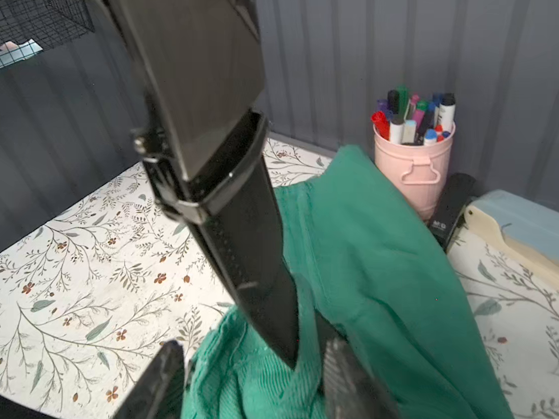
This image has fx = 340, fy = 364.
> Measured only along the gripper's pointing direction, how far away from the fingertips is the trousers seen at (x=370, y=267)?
241 mm
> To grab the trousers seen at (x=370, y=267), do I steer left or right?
right
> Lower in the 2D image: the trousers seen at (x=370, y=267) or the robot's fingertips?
the robot's fingertips
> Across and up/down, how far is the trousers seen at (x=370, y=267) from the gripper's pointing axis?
right: 128 mm, then down: 187 mm
